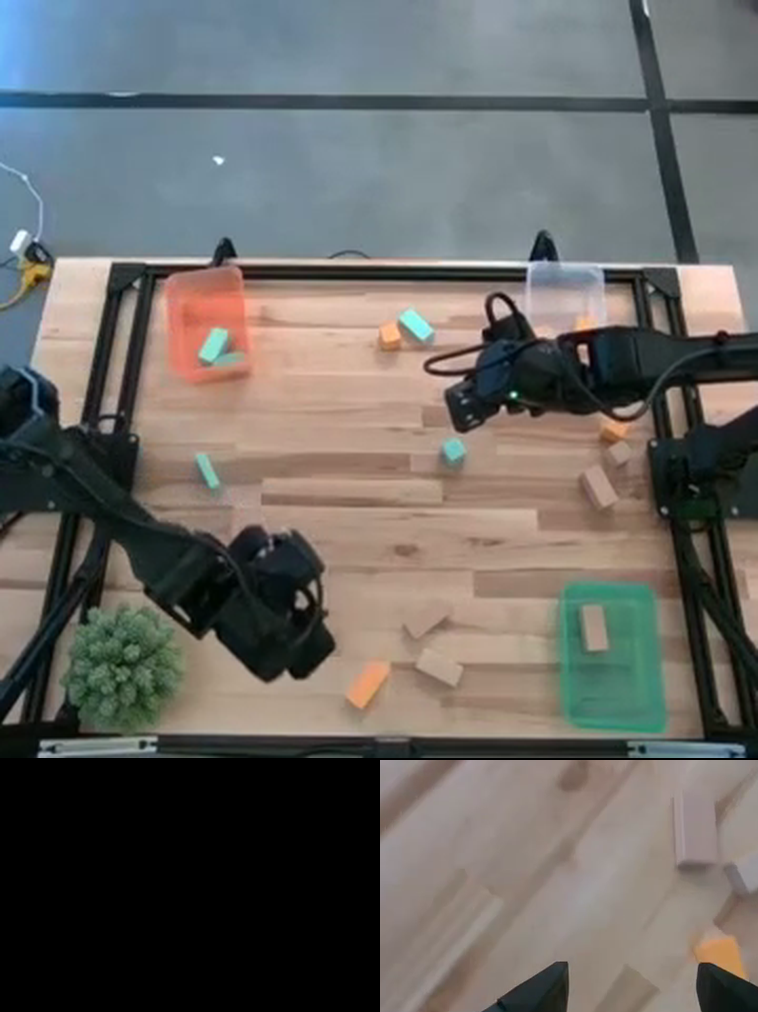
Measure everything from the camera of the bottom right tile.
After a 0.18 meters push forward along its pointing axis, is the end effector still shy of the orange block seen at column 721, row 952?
No
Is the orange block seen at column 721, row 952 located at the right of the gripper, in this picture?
Yes
